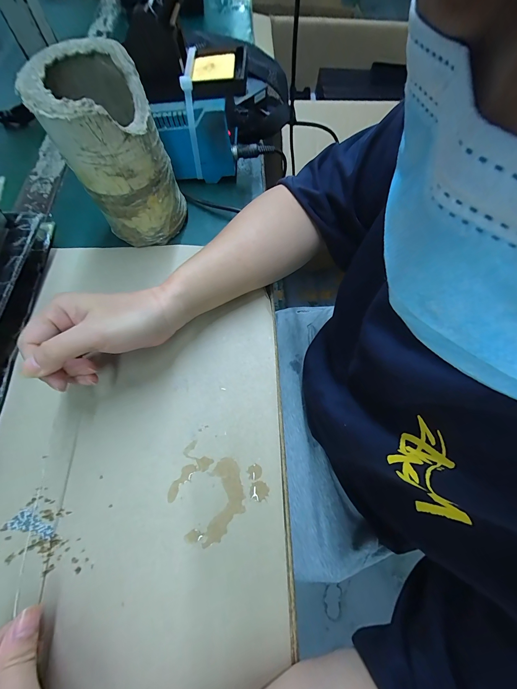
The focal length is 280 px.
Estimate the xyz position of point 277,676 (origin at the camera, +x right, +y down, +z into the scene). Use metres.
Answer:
(0.014, 0.241, 0.201)

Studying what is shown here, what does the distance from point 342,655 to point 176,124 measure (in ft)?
1.762

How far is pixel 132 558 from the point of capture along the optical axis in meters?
0.228

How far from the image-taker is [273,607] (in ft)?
0.709

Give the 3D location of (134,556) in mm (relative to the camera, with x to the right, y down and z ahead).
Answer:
(-103, 175, 229)

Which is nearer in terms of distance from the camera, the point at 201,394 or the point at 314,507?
the point at 201,394

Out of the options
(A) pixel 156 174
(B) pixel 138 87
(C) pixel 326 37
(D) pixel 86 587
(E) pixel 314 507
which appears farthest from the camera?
(C) pixel 326 37

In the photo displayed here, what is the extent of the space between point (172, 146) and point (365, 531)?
0.595 metres

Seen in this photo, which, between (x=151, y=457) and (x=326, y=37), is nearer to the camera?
(x=151, y=457)

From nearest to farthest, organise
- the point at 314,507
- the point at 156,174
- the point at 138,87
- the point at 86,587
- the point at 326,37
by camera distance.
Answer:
the point at 86,587 → the point at 138,87 → the point at 156,174 → the point at 314,507 → the point at 326,37

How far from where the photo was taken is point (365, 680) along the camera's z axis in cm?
18.7

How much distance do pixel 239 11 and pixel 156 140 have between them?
0.770 m

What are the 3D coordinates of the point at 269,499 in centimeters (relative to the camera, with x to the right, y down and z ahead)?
(1.0, 13.7, 24.4)

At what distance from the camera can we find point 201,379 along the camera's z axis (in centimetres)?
28.5

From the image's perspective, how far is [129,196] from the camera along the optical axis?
0.940 feet

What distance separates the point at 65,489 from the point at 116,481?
4.5 cm

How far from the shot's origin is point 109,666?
0.663 feet

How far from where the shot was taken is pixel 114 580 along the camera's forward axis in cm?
22.2

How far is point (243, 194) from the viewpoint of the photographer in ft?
1.311

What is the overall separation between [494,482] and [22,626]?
12.28 inches

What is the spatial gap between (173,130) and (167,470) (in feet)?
1.272

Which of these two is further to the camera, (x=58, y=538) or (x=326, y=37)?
(x=326, y=37)

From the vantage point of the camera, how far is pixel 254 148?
37.8 cm
